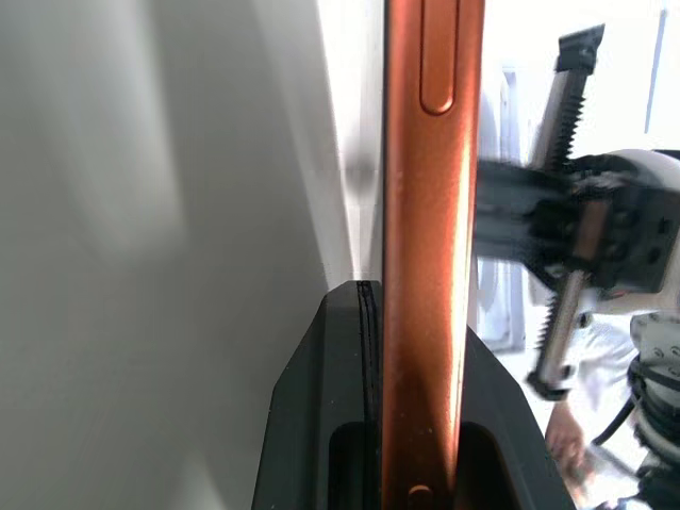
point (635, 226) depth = 4.8in
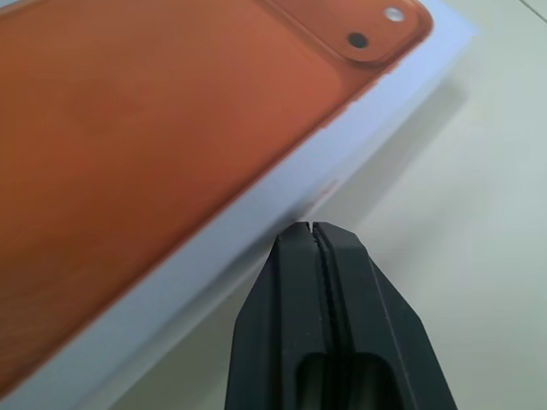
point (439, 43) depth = 4.6in
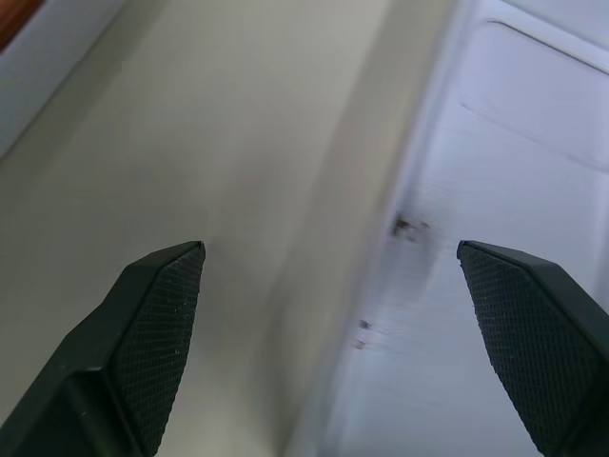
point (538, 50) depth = 5.6in
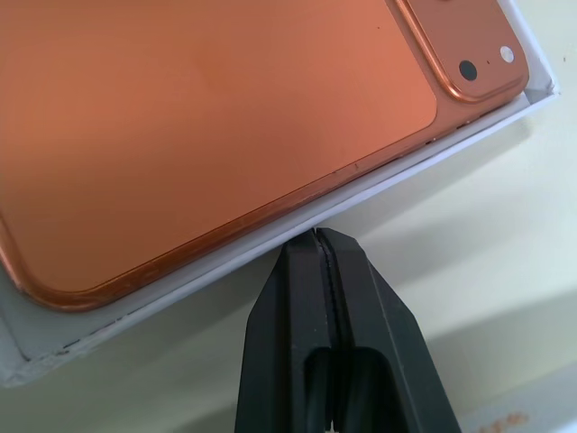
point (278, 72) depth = 3.4in
